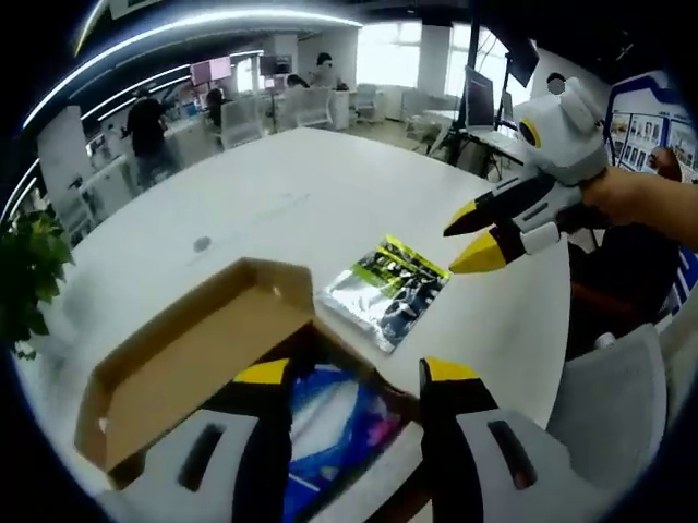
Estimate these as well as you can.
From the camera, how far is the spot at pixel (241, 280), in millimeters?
The range from the camera to the spot at pixel (241, 280) is 271 mm.
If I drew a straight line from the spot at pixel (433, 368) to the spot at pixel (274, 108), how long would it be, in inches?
The distance from the spot at pixel (433, 368) to the spot at pixel (274, 108) is 159.1 in.
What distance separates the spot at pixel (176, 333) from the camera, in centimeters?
From the lens, the spot at pixel (176, 333) is about 21.0 cm away.
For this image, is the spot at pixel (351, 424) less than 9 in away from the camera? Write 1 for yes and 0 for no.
1
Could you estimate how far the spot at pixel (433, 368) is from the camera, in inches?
From where the picture was taken, the spot at pixel (433, 368) is about 3.9 in away.
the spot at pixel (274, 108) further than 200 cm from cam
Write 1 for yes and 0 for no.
1
